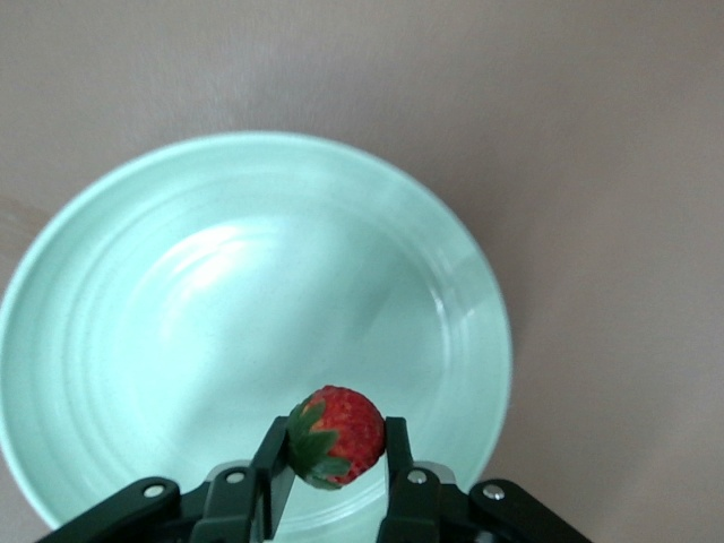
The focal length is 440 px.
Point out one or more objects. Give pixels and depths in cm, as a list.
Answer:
- glossy red strawberry (335, 436): 13.9 cm

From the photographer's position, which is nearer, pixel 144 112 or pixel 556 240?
pixel 144 112

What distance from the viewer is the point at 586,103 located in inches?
7.31

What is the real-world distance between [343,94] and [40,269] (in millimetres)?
124

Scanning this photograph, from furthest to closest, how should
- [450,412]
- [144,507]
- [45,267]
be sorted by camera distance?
1. [450,412]
2. [45,267]
3. [144,507]

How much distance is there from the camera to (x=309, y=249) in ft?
0.56

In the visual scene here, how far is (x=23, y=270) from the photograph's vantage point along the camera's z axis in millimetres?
143

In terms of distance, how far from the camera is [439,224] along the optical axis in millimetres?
164

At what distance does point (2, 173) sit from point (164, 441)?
0.386 feet

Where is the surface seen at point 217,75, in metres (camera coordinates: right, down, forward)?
(-0.055, -0.075, 0.161)

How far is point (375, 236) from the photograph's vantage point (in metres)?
0.17

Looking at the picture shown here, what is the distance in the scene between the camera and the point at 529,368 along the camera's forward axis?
0.21m

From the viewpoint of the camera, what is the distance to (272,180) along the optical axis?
0.526ft

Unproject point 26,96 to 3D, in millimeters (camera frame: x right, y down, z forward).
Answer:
(-119, -63, 153)

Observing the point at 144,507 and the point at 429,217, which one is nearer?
the point at 144,507

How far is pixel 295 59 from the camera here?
6.48 inches

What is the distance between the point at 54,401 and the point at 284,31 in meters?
0.16
